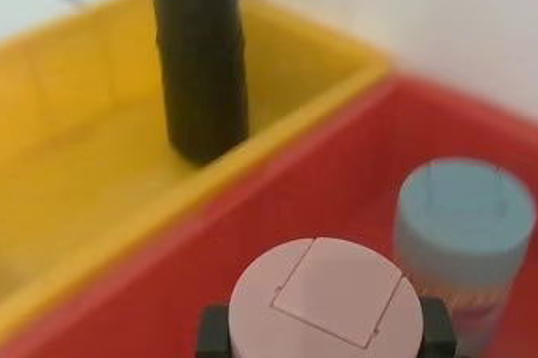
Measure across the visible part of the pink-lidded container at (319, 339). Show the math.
Actual size ~ 4.4 cm
Edges: (233, 353), (420, 338)
Size in pixels = sqrt((420 - 233)**2 + (353 - 338)**2) = 188 px
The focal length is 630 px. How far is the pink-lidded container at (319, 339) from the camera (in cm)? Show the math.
Depth = focal length * actual size / size in pixels = 630 * 4.4 / 188 = 14.7 cm
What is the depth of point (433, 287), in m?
0.226
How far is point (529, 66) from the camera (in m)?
0.287
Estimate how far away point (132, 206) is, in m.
0.336
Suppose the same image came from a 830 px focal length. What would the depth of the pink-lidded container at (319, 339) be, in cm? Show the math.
Depth = focal length * actual size / size in pixels = 830 * 4.4 / 188 = 19.4 cm
